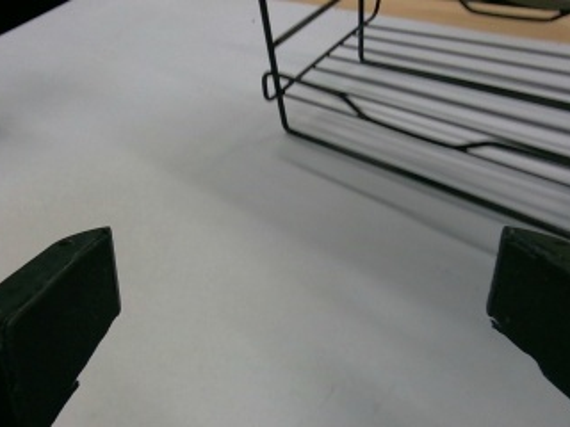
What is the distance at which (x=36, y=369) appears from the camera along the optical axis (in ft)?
0.202

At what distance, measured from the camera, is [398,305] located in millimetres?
186

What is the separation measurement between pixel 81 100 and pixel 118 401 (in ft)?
0.963

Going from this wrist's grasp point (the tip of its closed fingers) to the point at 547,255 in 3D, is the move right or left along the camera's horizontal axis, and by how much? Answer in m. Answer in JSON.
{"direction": "right", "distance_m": 0.048}

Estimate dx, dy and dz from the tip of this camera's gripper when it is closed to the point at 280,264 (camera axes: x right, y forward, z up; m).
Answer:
(-0.006, 0.097, -0.021)

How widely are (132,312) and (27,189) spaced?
0.511ft

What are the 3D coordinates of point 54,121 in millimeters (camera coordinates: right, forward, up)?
(-209, 339, 83)

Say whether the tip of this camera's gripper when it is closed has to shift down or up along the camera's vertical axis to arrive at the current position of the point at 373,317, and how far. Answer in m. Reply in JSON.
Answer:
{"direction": "down", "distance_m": 0.042}

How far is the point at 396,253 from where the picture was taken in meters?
0.205

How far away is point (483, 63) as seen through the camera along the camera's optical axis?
305 mm

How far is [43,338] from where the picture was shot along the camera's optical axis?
63 millimetres

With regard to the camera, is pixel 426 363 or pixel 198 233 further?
pixel 198 233

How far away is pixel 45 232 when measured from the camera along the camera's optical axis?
0.248 meters

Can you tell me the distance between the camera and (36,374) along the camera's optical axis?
62 mm

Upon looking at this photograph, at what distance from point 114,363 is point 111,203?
11.5 cm

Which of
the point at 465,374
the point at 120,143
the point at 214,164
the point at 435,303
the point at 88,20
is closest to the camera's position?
the point at 465,374

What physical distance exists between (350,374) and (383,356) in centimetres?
1.7

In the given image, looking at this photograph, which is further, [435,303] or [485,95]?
[485,95]

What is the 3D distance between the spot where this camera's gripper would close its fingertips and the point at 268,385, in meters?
0.090

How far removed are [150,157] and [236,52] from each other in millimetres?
155

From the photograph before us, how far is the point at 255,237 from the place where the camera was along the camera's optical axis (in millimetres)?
223

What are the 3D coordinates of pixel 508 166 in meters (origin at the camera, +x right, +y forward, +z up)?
(0.131, 0.232, 0.028)

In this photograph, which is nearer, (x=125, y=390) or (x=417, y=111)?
(x=125, y=390)

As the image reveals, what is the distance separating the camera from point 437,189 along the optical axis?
9.04 inches

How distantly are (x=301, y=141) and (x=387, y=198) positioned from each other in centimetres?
7.7

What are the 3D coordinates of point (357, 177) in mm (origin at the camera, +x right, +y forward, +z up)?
(45, 244, 23)

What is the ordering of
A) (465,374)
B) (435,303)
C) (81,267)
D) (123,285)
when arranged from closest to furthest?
1. (81,267)
2. (465,374)
3. (435,303)
4. (123,285)
